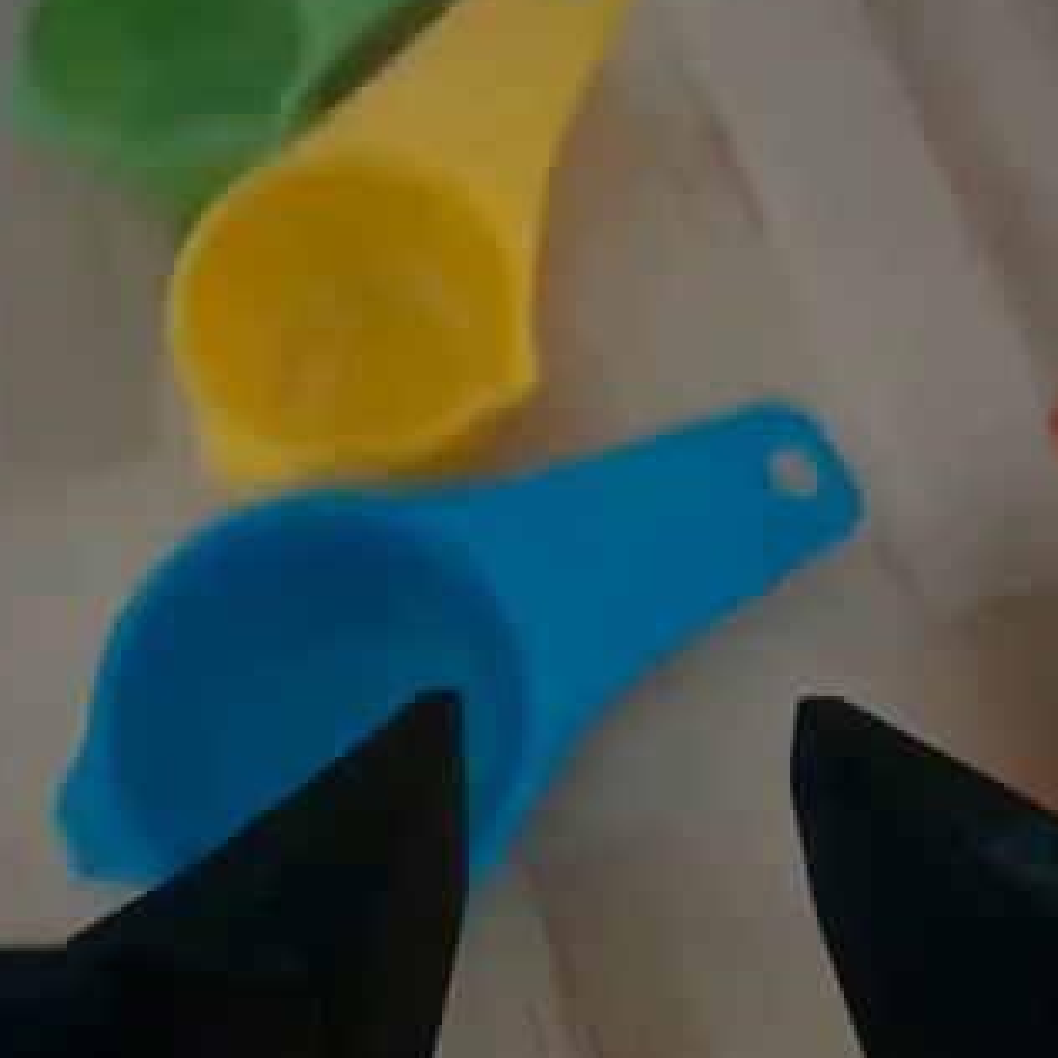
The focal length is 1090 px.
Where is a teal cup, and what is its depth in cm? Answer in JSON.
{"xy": [299, 677], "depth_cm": 18.9}
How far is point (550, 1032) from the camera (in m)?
0.18
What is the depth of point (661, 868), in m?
0.19
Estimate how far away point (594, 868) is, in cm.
19.2
